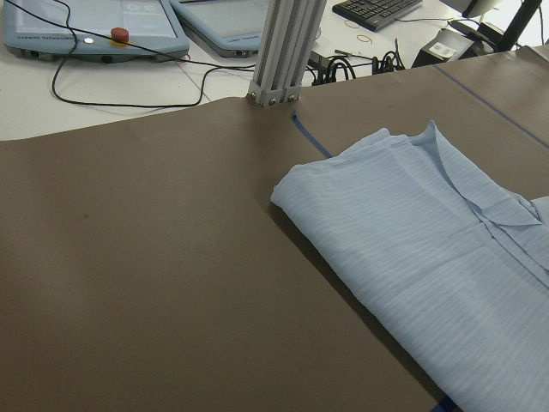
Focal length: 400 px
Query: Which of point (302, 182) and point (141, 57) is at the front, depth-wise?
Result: point (302, 182)
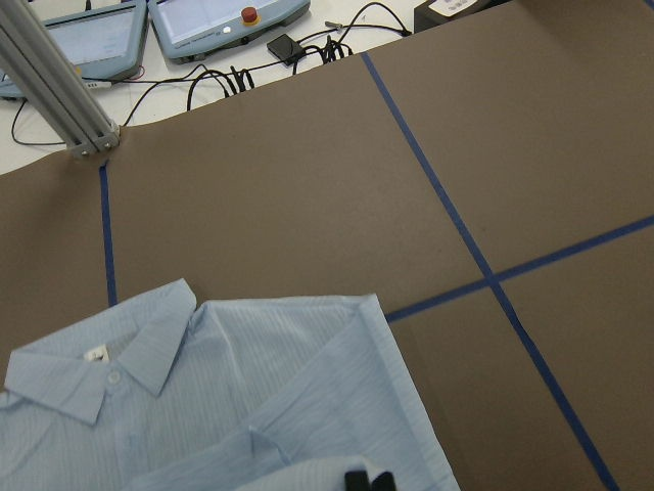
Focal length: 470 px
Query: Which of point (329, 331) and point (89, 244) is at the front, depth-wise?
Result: point (329, 331)
